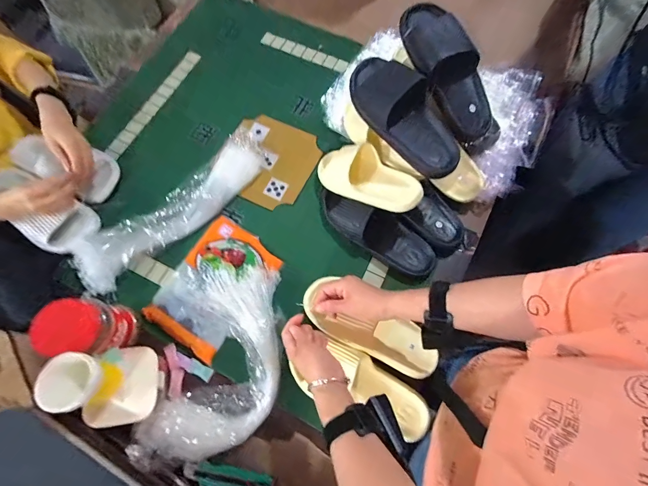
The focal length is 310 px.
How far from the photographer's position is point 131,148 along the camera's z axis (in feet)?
2.417

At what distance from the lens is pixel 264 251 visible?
0.636 m

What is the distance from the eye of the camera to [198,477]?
499 mm

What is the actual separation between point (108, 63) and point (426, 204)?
1.127 m

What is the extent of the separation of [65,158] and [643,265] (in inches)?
34.03

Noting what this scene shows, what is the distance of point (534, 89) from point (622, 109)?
0.176 m

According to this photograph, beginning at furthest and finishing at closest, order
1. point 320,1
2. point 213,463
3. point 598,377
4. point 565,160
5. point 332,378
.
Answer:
point 320,1 → point 565,160 → point 213,463 → point 332,378 → point 598,377

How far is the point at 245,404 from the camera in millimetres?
534

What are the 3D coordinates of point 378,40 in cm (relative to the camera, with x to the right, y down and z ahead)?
(13.5, -50.1, 77.9)

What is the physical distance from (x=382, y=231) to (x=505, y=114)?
16.61 inches

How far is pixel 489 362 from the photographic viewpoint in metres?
0.447

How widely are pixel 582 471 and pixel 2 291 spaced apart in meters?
0.839

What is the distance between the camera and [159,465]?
46.2cm

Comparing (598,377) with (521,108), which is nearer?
(598,377)

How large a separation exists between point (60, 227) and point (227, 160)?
14.35 inches

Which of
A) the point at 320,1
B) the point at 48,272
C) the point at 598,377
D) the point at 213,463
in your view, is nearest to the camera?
the point at 598,377

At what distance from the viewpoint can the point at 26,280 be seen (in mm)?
599

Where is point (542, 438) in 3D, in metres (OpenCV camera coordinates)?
(0.168, 0.150, 0.241)

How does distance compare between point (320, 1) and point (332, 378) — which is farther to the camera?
point (320, 1)

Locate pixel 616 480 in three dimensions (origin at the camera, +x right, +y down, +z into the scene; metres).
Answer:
(0.177, 0.143, 0.190)

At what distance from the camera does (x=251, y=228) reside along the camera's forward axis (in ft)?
2.208

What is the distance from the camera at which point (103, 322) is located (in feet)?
1.702

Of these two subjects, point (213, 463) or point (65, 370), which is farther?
point (213, 463)
